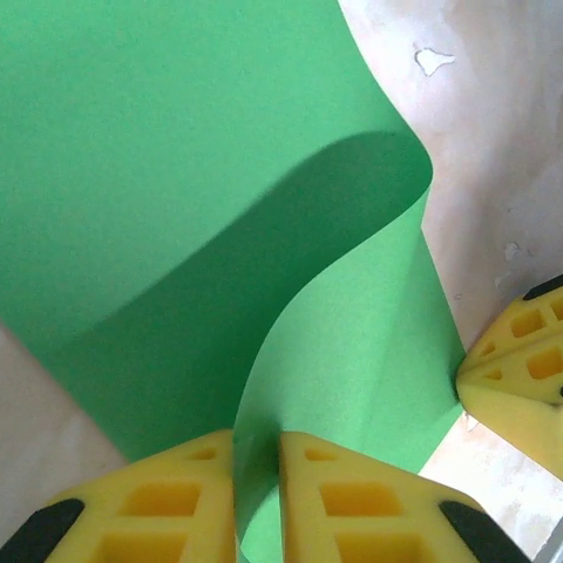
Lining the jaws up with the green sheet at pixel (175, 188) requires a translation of 17 mm to the left and 49 mm up.
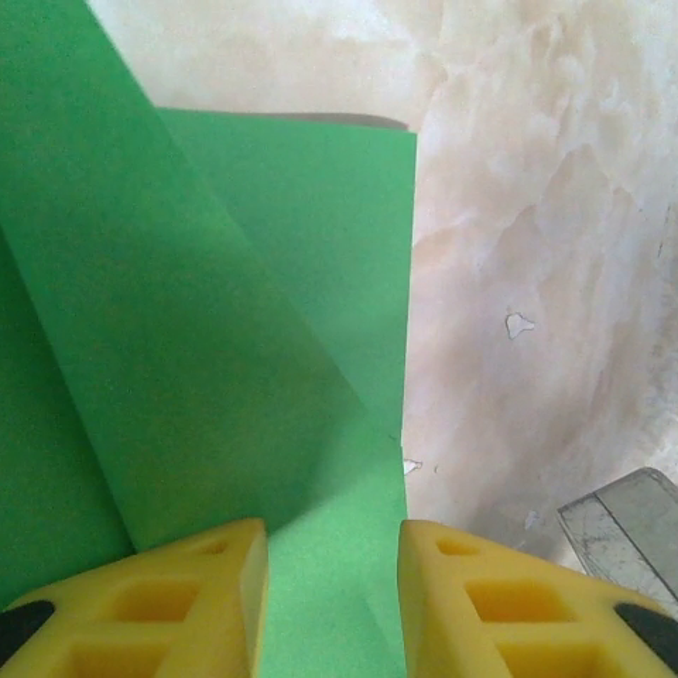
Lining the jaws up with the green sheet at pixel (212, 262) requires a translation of 16 mm to the left and 49 mm up.
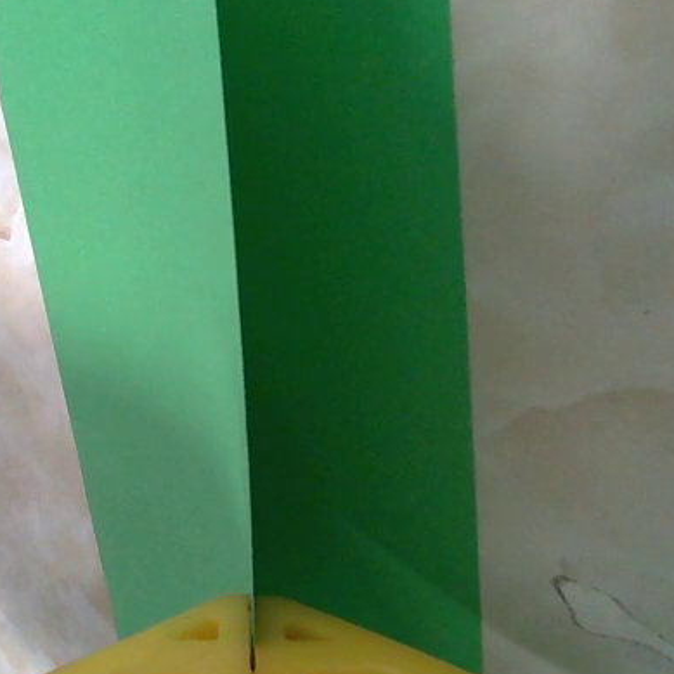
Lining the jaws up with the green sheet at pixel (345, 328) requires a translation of 13 mm to the right and 38 mm up.
